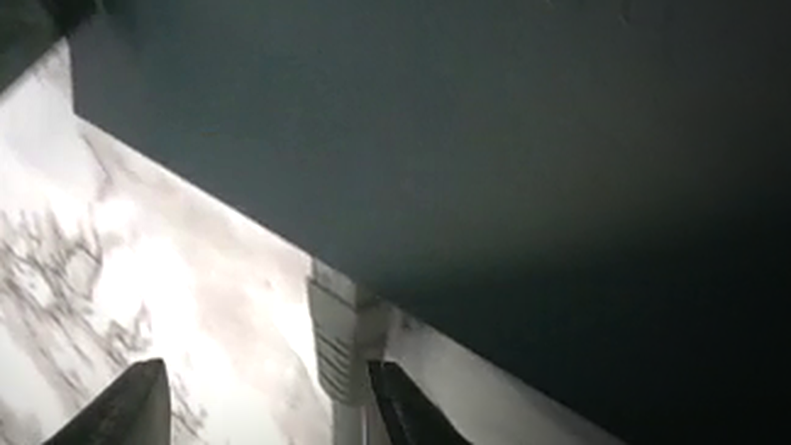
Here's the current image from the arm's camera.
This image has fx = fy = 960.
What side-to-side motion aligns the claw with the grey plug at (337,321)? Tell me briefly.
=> That's 12 millimeters to the right.
